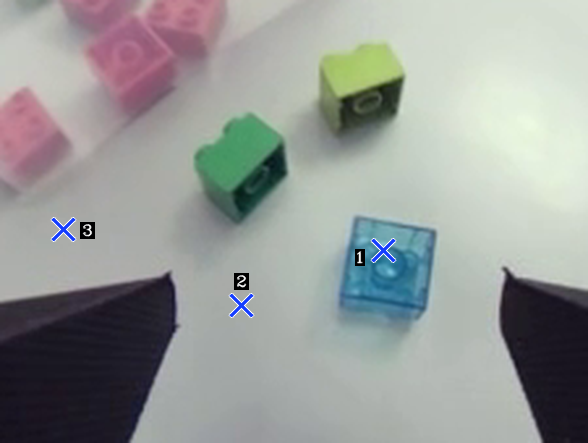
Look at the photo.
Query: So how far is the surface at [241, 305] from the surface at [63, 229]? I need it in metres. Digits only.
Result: 0.087
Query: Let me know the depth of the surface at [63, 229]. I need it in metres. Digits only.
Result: 0.249
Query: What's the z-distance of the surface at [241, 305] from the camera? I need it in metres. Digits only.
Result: 0.234
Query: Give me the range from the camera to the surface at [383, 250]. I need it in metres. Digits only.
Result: 0.220
